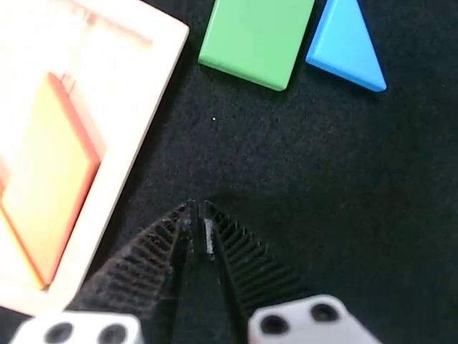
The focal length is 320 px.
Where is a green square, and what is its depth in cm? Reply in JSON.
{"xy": [253, 36], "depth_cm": 12.2}
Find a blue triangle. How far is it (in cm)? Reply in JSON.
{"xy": [340, 50], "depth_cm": 12.7}
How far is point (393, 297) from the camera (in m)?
0.152
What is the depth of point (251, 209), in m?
0.138
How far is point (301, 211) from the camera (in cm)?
14.1
